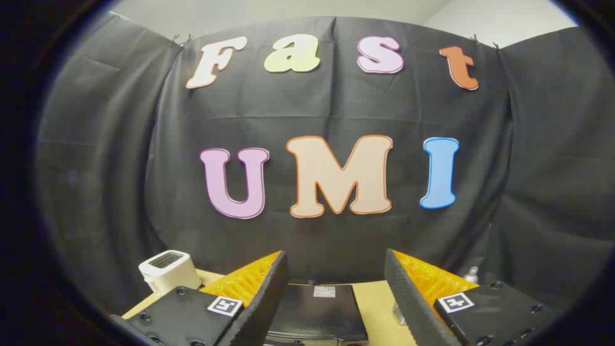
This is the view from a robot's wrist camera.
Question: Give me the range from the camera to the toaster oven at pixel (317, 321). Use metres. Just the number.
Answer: 0.291

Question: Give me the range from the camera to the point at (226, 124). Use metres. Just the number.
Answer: 0.725

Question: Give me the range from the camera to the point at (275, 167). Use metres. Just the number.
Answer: 0.701

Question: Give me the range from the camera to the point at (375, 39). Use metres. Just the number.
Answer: 0.649

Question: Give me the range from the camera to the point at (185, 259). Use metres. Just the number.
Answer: 0.574

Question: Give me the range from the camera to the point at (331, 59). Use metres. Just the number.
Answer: 0.669

